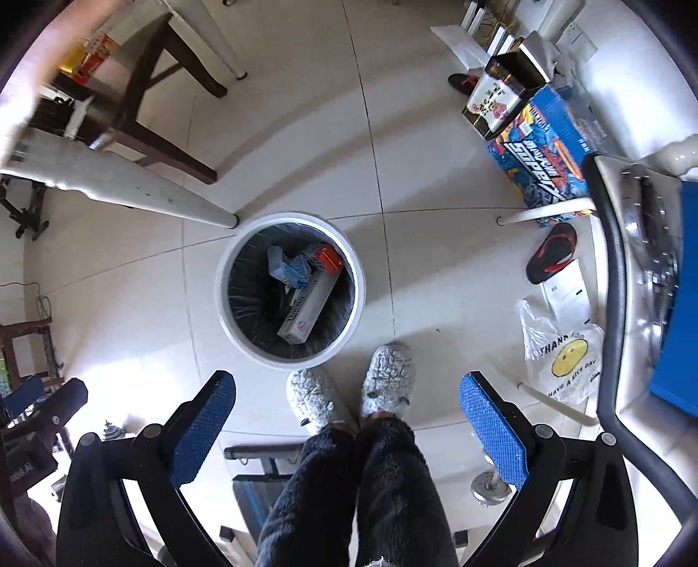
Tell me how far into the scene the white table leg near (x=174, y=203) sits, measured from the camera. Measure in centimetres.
About 39.9 cm
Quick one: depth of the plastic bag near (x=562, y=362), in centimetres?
About 53.3 cm
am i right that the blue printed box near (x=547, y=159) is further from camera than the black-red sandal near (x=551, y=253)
No
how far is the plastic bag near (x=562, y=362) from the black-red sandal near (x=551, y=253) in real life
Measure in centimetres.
About 30.5 cm
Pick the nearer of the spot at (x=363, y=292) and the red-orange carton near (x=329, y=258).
The spot at (x=363, y=292)
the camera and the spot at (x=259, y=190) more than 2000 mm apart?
No
